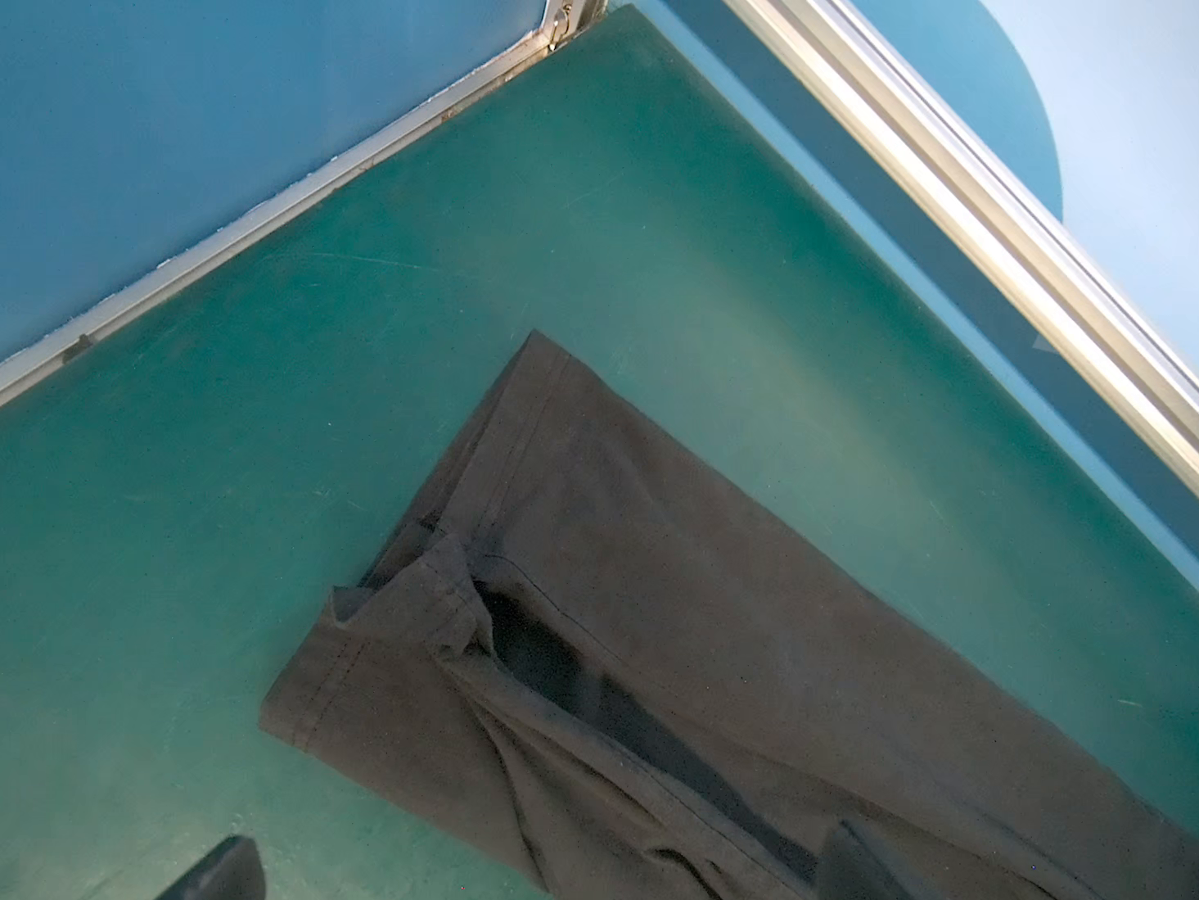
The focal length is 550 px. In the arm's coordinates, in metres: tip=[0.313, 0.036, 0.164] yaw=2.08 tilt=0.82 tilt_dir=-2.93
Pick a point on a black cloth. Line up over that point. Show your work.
Black cloth: pixel (601, 670)
Spot straight below the gripper: (423, 752)
Gap right in the picture ≈ 0.082 m
Gap up in the picture ≈ 0.032 m
Picture right, in the arm's axes = (cos(yaw), sin(yaw)) = (cos(2.08), sin(2.08)) = (-0.487, 0.873)
Picture up, in the arm's axes = (-sin(yaw), cos(yaw)) = (-0.873, -0.487)
Move = gap right × picture right + gap up × picture up = 0.082 × (-0.487, 0.873) + 0.032 × (-0.873, -0.487) = (-0.068, 0.056) m
New position = tip + move = (0.313, 0.036) + (-0.068, 0.056) = (0.245, 0.092) m
Length of the move = √((-0.068)² + 0.056²) = 0.088 m
Lined up to begin with (within 0.02 m)? 0.088 ≥ 0.02, so no
